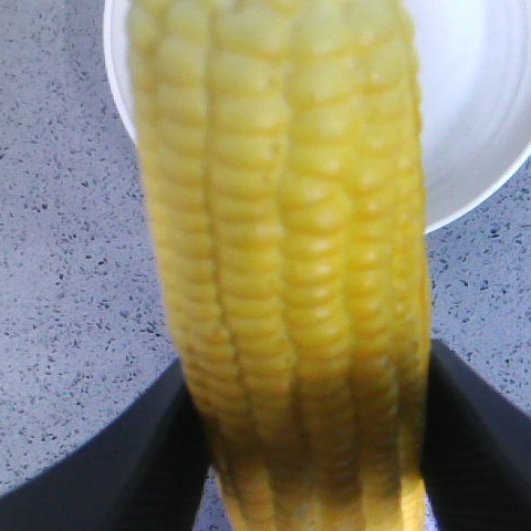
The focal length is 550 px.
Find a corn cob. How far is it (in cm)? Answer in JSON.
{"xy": [278, 116], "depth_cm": 7.1}
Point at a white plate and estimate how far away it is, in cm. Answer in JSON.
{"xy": [495, 55], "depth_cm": 24.1}
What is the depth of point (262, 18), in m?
0.069
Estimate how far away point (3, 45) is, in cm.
27.2
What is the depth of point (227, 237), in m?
0.078
